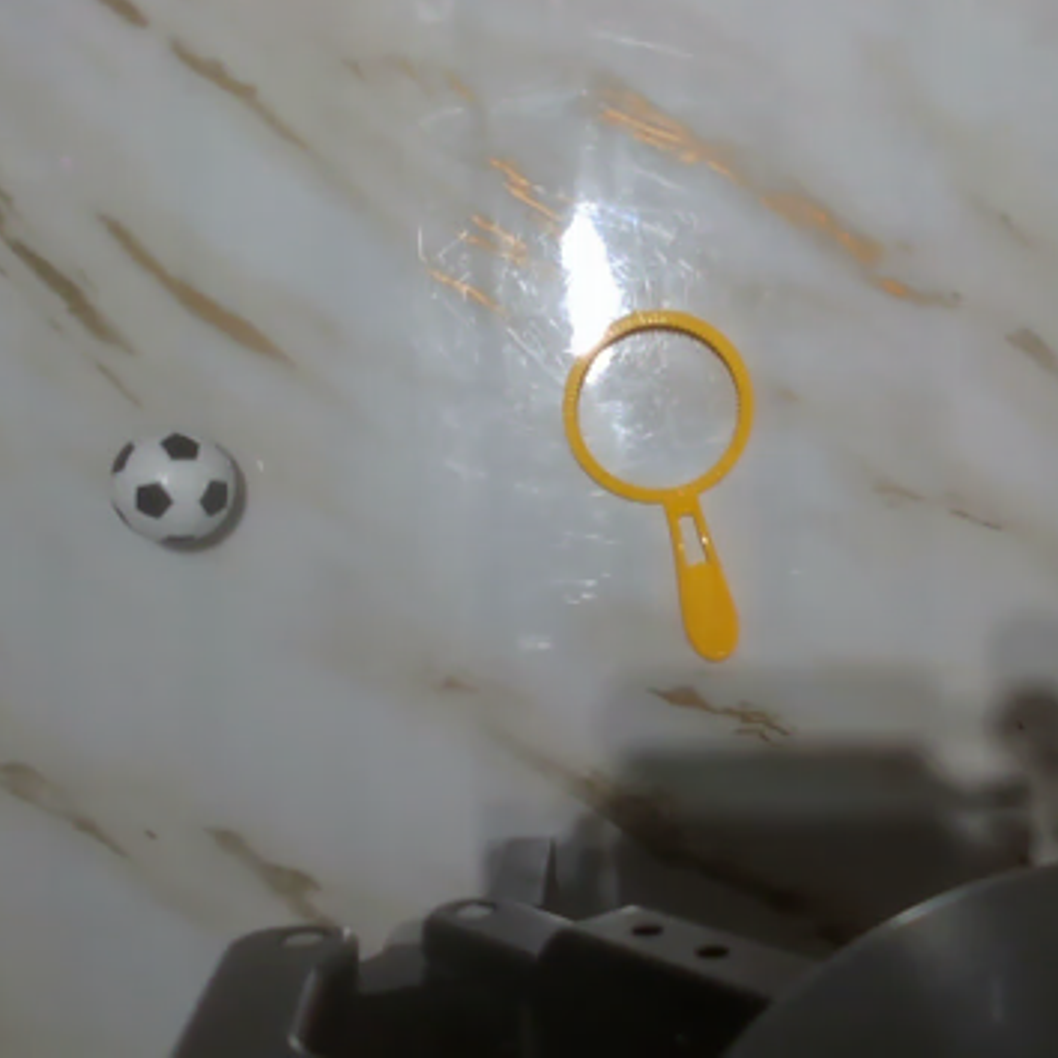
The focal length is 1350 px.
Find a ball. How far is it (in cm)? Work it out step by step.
Location: (177, 476)
Edge pixels: (112, 467), (231, 507)
Apparent size = √((231 - 112)² + (507 - 467)²) = 126 px
True size ≈ 3.5 cm
Depth = focal length × true size / apparent size = 1350 × 3.5 / 126 = 37.5 cm
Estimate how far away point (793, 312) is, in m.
0.426
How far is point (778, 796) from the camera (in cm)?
42.9
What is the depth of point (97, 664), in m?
0.429
